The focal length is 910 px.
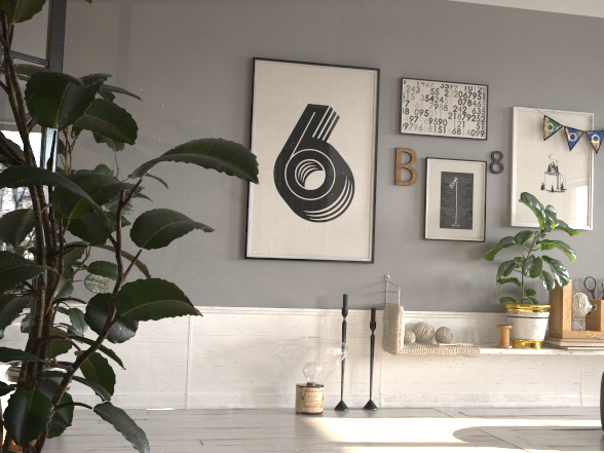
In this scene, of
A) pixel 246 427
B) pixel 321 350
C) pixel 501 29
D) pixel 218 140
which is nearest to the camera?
pixel 218 140

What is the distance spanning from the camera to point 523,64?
5944mm

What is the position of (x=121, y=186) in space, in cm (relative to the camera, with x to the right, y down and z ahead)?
(-36, -8, 186)

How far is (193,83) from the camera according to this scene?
5532 millimetres

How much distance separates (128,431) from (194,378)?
373 cm

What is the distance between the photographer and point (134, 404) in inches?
212

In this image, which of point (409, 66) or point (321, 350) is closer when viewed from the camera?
point (321, 350)

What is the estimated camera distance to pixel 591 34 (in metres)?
6.05

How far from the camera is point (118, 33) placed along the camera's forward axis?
5464mm

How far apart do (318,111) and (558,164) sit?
1651 mm

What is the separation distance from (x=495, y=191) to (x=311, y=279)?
1.35m

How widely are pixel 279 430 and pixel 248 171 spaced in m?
3.32

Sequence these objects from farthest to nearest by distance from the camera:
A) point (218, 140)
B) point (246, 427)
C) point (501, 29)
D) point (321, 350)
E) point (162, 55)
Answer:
point (501, 29) > point (162, 55) > point (321, 350) > point (246, 427) > point (218, 140)

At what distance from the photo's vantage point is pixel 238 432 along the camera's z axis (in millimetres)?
4633

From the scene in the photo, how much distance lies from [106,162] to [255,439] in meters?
1.93

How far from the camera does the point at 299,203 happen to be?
220 inches

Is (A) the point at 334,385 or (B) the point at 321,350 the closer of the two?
(B) the point at 321,350

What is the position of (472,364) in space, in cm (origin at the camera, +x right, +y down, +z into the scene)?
(109, 88, 578)

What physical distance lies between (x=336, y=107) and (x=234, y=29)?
0.79 m

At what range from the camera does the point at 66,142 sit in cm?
487

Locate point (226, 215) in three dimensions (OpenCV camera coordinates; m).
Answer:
(-0.45, -0.07, 5.54)

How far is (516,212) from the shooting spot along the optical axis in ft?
19.2

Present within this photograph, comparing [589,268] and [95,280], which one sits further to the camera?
[589,268]
